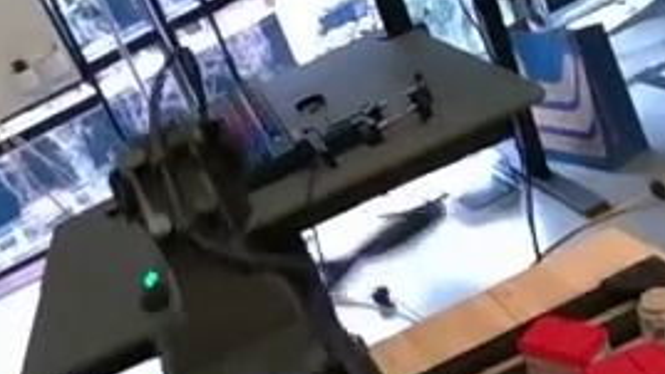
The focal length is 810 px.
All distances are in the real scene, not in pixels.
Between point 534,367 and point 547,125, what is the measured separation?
2449 millimetres

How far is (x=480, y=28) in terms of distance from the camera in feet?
9.162

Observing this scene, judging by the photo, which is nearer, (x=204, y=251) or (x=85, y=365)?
(x=204, y=251)

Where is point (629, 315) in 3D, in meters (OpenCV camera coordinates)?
(0.281, 0.127, 0.821)

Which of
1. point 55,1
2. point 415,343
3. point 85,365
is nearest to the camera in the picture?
point 415,343

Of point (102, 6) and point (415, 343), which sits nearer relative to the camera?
point (415, 343)

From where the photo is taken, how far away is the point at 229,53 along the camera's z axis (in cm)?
357.0

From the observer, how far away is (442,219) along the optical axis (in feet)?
9.724

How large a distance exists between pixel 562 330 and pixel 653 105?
2695 millimetres

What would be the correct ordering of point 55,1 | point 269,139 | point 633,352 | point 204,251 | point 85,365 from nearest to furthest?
point 204,251 → point 633,352 → point 85,365 → point 269,139 → point 55,1

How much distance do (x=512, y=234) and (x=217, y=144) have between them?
2354 millimetres

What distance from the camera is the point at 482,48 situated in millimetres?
2850

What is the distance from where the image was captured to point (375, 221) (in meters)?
3.147

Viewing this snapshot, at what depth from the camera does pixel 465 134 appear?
1.063m

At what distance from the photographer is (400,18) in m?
1.505

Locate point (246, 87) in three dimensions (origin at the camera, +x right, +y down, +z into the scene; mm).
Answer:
(-165, -184, 1525)

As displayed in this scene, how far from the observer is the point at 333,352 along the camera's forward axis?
0.981 ft

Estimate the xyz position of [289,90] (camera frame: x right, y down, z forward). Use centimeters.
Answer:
(-8.1, -16.6, 142.7)

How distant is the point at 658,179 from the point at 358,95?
1.740m

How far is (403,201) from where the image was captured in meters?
3.211

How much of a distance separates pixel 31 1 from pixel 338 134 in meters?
2.550

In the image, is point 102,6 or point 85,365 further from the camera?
point 102,6

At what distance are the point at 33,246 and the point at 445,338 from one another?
9.653 feet
